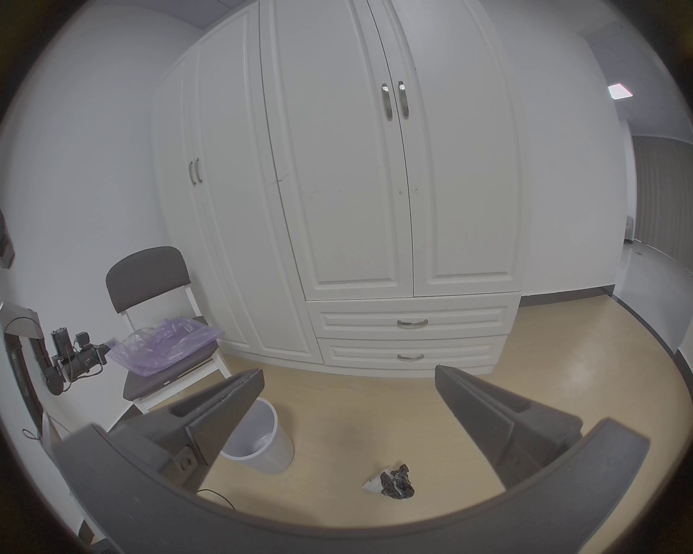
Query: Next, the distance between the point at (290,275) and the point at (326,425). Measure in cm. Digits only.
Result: 62.2
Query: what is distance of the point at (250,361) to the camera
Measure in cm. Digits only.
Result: 102.6
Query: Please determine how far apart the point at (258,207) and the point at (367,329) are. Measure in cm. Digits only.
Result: 60.2
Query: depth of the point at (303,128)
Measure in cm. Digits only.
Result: 46.3
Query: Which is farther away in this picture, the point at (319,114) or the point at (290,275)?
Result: point at (290,275)
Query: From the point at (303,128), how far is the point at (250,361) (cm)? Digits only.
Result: 121.4
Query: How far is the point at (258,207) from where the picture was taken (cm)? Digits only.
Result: 60.0
